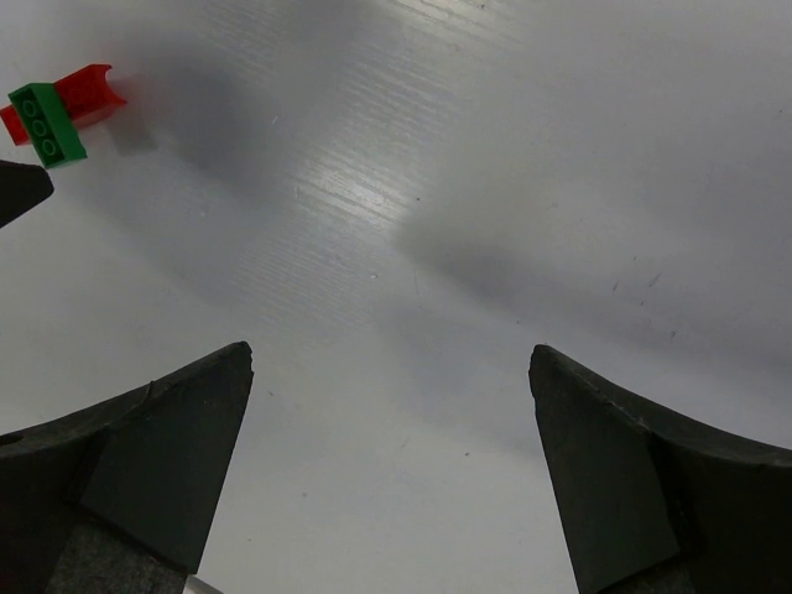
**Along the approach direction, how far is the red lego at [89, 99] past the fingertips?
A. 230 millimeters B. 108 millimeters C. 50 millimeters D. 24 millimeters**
B

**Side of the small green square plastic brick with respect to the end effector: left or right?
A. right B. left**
B

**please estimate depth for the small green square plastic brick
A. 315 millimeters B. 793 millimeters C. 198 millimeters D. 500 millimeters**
C

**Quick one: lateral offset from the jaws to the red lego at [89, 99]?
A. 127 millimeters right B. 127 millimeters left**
B

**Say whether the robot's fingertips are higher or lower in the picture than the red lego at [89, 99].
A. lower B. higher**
A

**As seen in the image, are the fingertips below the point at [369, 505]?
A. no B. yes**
A

